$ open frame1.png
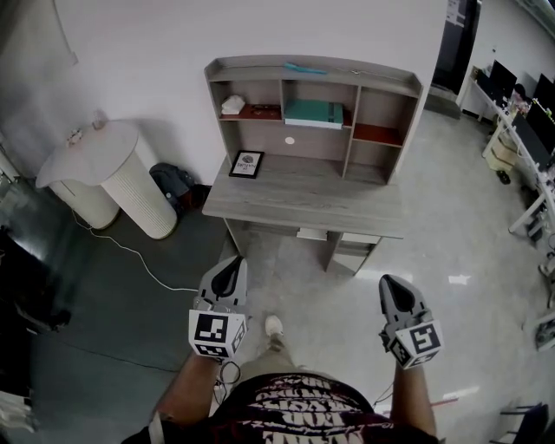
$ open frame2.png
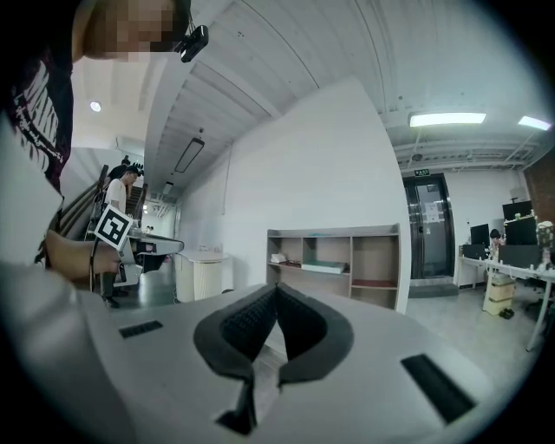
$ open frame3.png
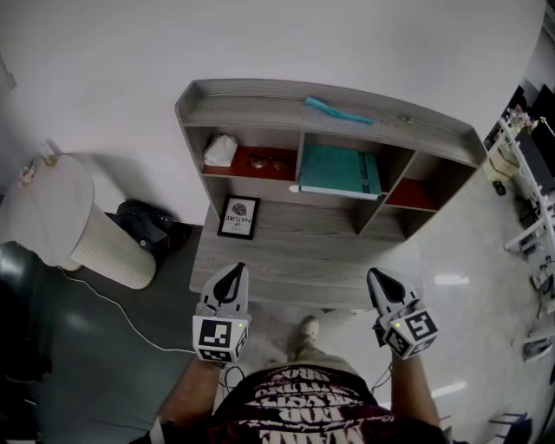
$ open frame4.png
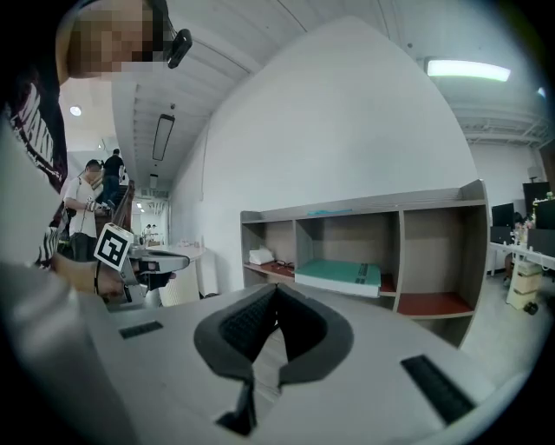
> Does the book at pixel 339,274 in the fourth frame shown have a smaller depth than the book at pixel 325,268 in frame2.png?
Yes
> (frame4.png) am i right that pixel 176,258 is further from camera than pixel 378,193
No
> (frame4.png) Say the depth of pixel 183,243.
1354 mm
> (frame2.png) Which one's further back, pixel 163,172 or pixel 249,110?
Pixel 163,172
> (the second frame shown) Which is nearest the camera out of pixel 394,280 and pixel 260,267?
Pixel 394,280
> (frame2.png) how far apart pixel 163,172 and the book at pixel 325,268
4138 mm
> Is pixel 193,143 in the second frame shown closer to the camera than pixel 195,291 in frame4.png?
No
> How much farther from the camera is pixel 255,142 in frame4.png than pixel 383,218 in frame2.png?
115 mm
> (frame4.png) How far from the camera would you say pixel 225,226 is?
990 mm
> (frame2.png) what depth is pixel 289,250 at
1037 mm
